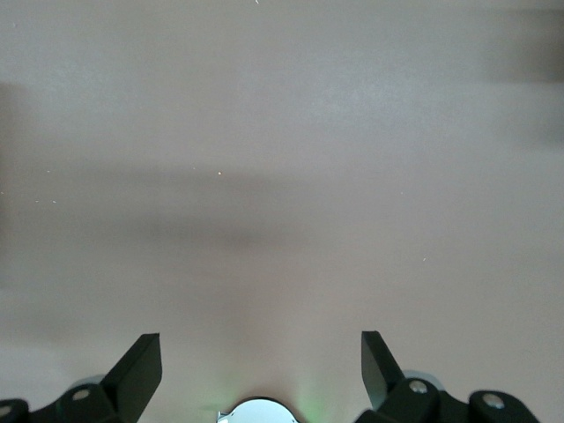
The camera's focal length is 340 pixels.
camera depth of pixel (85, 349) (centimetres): 69.2
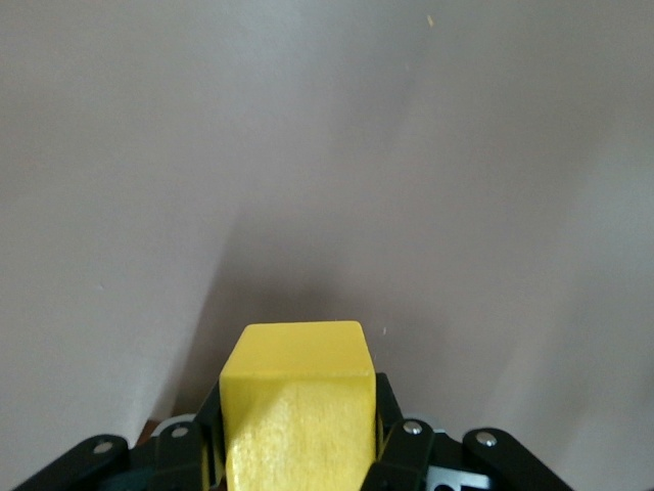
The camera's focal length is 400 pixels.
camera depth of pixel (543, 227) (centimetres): 43.4
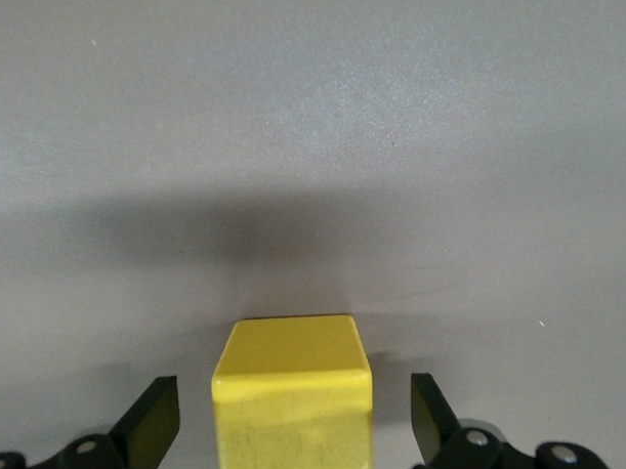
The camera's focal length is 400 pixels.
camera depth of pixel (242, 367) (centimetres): 12.7
